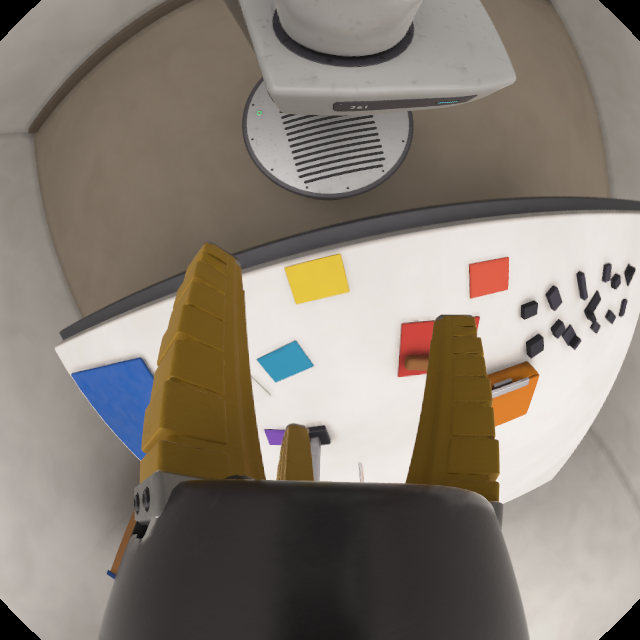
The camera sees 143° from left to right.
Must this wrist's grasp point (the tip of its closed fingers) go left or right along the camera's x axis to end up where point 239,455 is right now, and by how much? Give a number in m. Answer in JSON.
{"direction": "left", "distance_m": 0.019}

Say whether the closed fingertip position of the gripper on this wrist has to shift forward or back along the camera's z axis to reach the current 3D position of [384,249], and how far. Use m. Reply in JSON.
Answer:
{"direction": "forward", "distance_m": 0.237}

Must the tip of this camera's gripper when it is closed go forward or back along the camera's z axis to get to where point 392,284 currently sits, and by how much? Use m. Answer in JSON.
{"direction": "forward", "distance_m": 0.262}

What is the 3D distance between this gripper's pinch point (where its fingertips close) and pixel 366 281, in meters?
0.28

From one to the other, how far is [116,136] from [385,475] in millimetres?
1914

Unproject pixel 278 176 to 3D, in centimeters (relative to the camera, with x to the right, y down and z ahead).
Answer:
(-13.4, -46.2, 72.8)

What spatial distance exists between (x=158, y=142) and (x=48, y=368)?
1472mm

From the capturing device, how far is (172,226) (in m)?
1.03

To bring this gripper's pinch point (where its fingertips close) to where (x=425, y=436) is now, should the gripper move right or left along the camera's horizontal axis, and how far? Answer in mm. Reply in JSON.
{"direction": "right", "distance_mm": 29}

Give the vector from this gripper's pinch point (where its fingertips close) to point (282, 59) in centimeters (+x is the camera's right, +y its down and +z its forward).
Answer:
(-4.0, -28.1, 2.6)

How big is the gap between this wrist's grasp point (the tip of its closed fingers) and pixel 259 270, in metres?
0.29

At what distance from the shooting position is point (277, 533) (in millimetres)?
21

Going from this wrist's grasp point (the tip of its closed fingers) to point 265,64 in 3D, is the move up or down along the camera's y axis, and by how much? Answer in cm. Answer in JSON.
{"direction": "up", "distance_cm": 27.8}

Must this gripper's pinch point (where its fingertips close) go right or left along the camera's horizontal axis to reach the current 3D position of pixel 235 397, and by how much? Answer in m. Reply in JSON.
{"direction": "left", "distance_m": 0.022}

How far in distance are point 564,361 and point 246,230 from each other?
125.9cm

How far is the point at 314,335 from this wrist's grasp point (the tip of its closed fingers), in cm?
30.9

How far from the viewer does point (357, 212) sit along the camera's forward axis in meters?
1.00

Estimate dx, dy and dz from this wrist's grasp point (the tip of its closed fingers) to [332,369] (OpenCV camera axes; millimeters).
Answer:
(22, 77, 341)

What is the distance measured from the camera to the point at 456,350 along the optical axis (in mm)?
92

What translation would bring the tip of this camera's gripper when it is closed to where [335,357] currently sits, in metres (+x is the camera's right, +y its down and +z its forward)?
(0.026, 0.052, 0.328)
